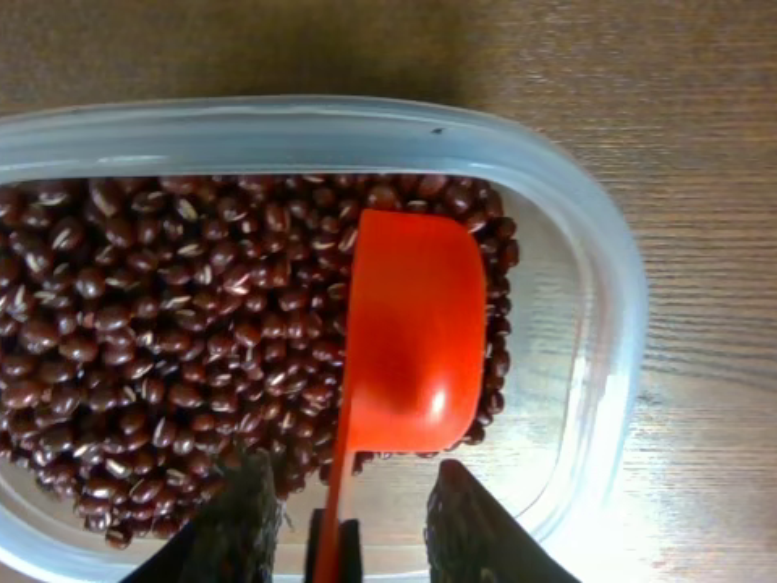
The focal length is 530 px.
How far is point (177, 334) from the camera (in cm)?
12.4
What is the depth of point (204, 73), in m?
0.155
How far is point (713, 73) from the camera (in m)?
0.150
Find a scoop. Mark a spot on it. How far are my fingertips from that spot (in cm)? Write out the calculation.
Where the fingertips would meet: at (358, 483), depth ≈ 9.5 cm
Scoop: at (413, 374), depth ≈ 10.9 cm
Forward = object depth − fingertip depth = 10.9 − 9.5 = 1.4 cm
Right of the fingertips ≈ 1.1 cm
Down from the fingertips ≈ -1.7 cm
Straight-line distance = √(forward² + right² + down²) = √(1.4² + 1.1² + (-1.7)²) = 2.5 cm
